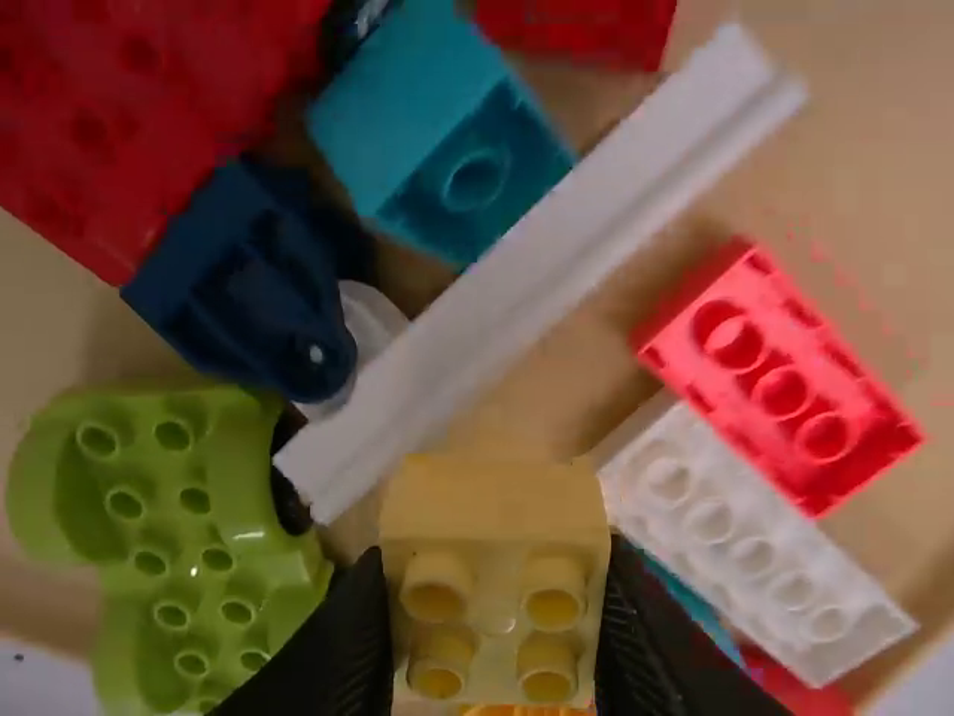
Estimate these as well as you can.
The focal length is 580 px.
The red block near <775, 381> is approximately 31 millimetres in width.
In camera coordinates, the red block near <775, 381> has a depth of 125 millimetres.
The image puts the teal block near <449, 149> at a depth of 94 millimetres.
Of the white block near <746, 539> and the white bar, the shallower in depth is the white bar.
